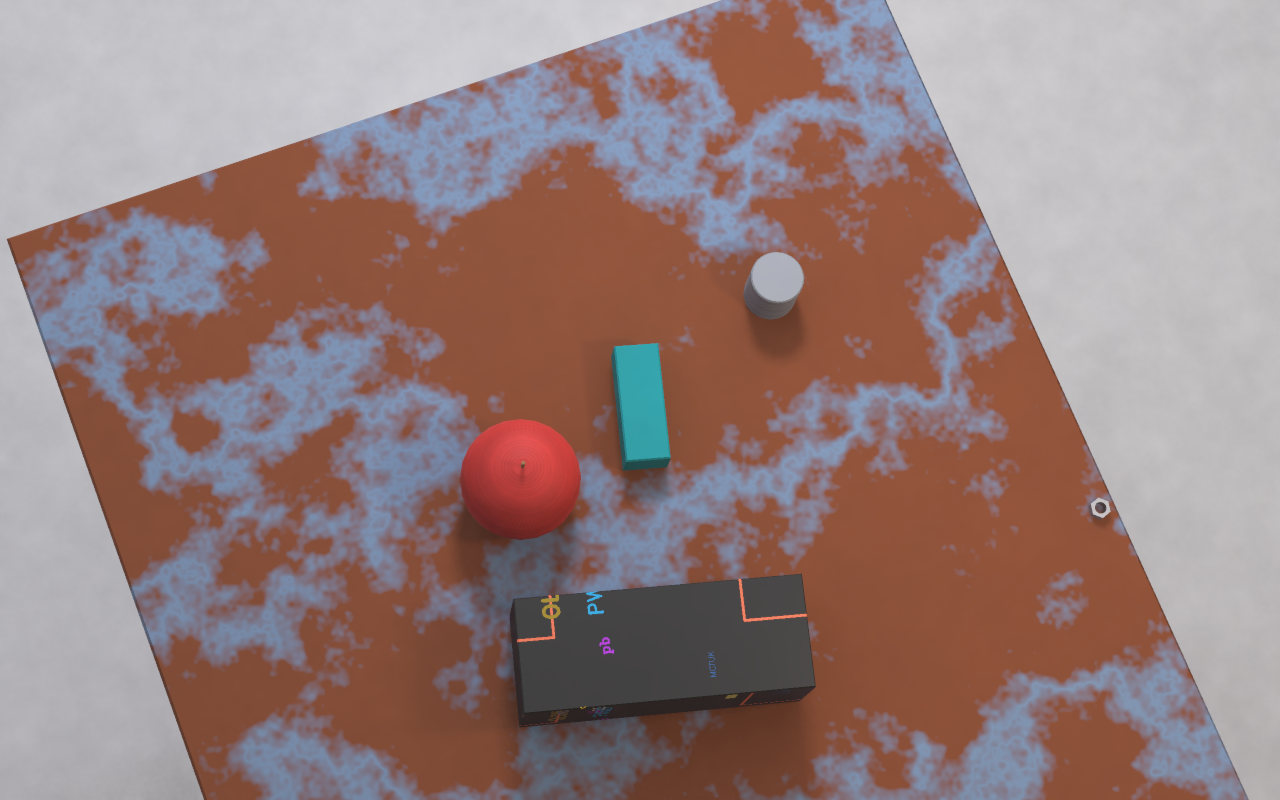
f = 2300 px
Q: How far is the block seen at [640, 407] from where the picture was taken?
A) 17 centimetres
B) 75 centimetres
C) 159 centimetres
D) 36 centimetres
A: C)
Q: Quick one: depth of the box seen at [661, 650]?
A) 274 centimetres
B) 150 centimetres
A: B)
Q: The nut seen at [1104, 506] closer than 90 centimetres to the lens?
A) Yes
B) No
A: B)
Q: Give me the depth of the cylinder seen at [773, 285].
A) 161 centimetres
B) 96 centimetres
C) 268 centimetres
D) 58 centimetres
A: A)
Q: what is distance of the surface at [417, 94] to the camera
A) 243 centimetres
B) 124 centimetres
A: A)
Q: Work out how much farther the surface at [170, 762] lies from the camera than the surface at [190, 625] does.
A) 68 centimetres
B) 21 centimetres
C) 38 centimetres
D) 12 centimetres
A: A)
Q: The surface at [1120, 707] — depth?
A) 79 centimetres
B) 40 centimetres
C) 159 centimetres
D) 319 centimetres
A: C)
Q: Compare the depth of the surface at [592, 662] and the surface at [1139, 345]; which is closer to the camera?
A) the surface at [592, 662]
B) the surface at [1139, 345]
A: A)
